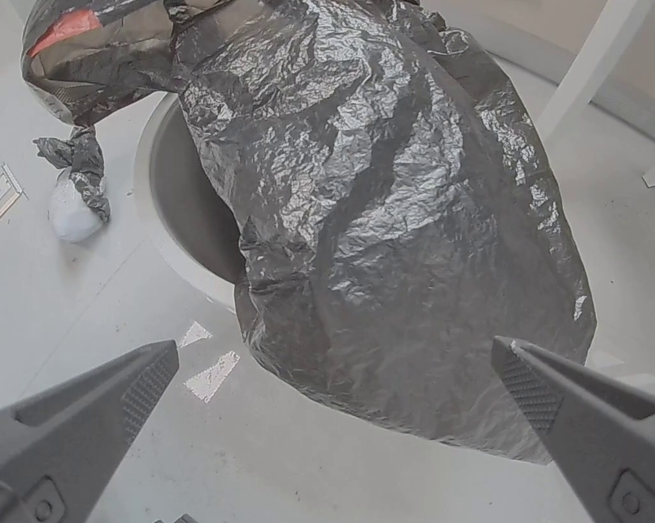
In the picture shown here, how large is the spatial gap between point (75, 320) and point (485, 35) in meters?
0.873

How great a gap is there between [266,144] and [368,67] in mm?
51

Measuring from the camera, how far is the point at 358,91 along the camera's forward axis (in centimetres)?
11.5

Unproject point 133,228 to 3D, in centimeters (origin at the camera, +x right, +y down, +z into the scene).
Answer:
(-28.1, -3.7, 44.4)

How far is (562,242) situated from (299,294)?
0.533ft

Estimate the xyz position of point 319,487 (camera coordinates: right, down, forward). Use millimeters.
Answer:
(-9, 252, 349)

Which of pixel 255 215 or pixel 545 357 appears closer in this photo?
pixel 545 357

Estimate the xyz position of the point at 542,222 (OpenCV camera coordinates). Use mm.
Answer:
(127, -18, 176)

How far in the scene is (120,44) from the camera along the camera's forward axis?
134 mm

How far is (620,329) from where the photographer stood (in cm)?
39.4

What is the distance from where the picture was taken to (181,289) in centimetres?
41.8

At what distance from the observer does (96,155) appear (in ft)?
1.349

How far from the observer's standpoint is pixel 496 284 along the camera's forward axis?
138mm

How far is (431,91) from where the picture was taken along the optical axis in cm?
12.5

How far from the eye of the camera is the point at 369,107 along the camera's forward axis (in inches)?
4.54

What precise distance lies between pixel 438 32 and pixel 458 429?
0.232 metres

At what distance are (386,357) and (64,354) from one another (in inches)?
18.32

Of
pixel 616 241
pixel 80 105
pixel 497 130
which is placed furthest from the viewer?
pixel 616 241

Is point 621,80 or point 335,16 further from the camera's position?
point 621,80

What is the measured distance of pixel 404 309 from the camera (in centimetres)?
12.4

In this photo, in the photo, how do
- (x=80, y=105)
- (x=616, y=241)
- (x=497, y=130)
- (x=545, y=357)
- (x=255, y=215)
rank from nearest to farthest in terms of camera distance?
(x=545, y=357)
(x=255, y=215)
(x=80, y=105)
(x=497, y=130)
(x=616, y=241)

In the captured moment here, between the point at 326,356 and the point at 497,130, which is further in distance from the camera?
the point at 497,130

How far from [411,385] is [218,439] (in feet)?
1.046
